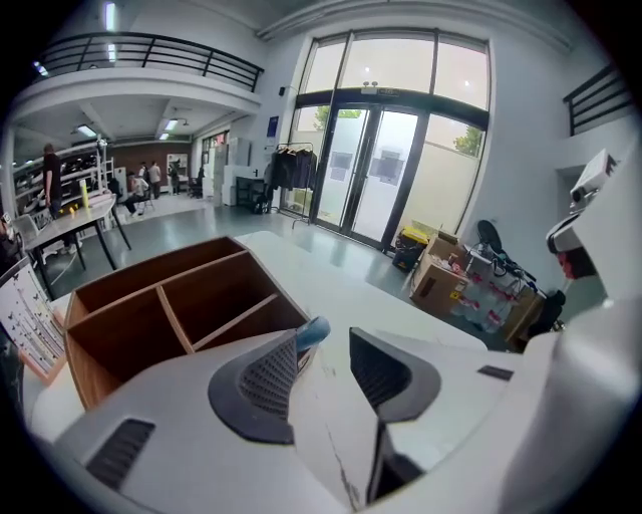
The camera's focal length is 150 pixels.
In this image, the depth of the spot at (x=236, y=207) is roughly 3.34 meters.
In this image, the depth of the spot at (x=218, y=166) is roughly 3.21 meters.
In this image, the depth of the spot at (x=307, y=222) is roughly 3.11 meters.
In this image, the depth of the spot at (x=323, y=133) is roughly 2.39 meters.
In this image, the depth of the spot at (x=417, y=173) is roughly 1.94 meters.
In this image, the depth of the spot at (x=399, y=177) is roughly 2.09 meters.
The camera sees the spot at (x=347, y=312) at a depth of 0.26 meters.
